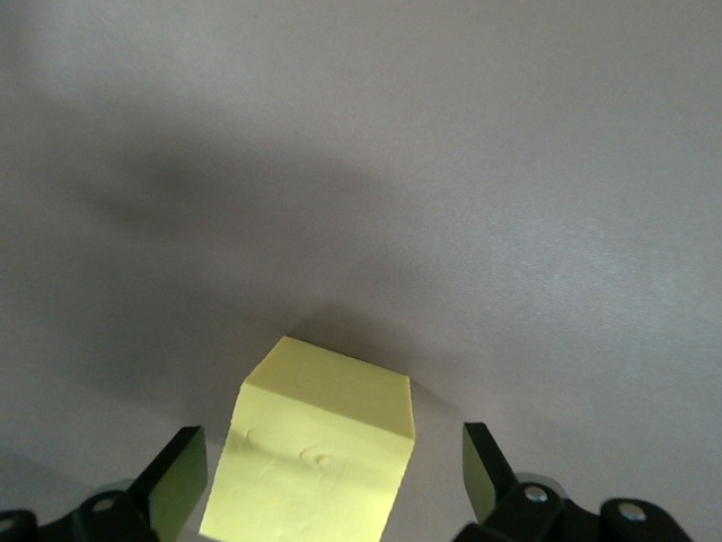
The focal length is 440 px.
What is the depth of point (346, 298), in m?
0.201
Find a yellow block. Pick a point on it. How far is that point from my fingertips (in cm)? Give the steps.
Where the fingertips would meet: pixel (335, 431), depth ≈ 16.4 cm
Yellow block: pixel (319, 445), depth ≈ 14.5 cm
Ahead = object depth − fingertip depth = 14.5 − 16.4 = -1.9 cm
Right of the fingertips ≈ -0.4 cm
Down from the fingertips ≈ -0.2 cm
Total distance = √(ahead² + right² + down²) = √((-1.9)² + (-0.4)² + (-0.2)²) = 2.0 cm
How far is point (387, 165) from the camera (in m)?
0.193
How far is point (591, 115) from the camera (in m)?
0.185
